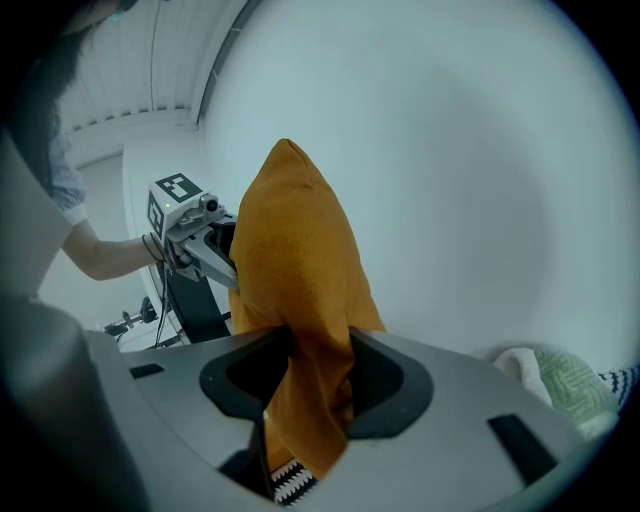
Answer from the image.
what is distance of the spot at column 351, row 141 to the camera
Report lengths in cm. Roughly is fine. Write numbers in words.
thirty-four centimetres
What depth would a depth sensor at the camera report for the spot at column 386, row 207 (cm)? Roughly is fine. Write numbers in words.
thirty-four centimetres
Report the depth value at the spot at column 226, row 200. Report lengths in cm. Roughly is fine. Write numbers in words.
one hundred one centimetres
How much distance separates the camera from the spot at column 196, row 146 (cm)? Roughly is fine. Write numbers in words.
one hundred thirty-four centimetres
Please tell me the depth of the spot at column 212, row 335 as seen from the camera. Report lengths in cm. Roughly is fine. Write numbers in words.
one hundred fifteen centimetres
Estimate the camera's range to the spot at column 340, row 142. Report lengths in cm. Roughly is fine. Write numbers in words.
thirty-six centimetres
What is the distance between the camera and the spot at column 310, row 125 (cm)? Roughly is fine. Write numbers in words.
forty centimetres
